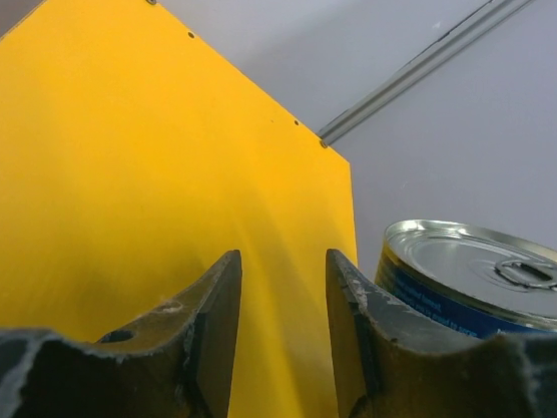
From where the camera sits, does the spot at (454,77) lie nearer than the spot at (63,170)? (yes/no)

no

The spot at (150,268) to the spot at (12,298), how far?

roughly 51mm

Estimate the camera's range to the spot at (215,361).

roughly 96mm

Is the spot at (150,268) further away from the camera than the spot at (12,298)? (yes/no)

yes

